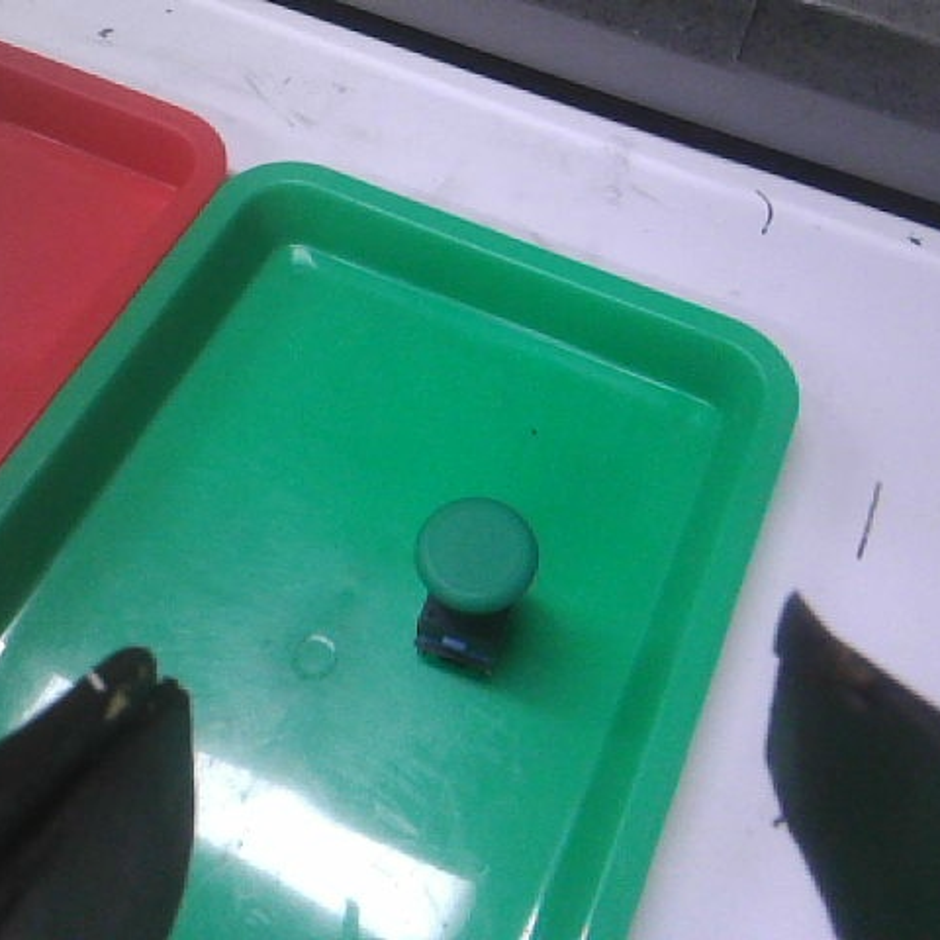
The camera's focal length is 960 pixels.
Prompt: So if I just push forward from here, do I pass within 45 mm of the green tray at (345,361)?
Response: no

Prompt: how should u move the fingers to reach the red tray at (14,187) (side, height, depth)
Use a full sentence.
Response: Reaching the red tray at (14,187) means the fingers travel 209 mm to the left, 26 mm up and 363 mm forward.

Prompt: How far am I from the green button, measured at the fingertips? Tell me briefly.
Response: Distance from the fingertips to the green button: 178 mm.

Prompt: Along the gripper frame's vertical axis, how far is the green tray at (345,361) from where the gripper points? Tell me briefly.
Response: It's 40 mm down.

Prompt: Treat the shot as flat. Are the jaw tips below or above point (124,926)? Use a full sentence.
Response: In the shot, the jaw tips are above point (124,926).

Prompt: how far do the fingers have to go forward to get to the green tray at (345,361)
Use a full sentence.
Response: The gripper's remaining advance to be level with the green tray at (345,361) is 303 mm.

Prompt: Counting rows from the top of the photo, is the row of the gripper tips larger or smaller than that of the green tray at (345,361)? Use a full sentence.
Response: The row number is larger for the gripper tips.

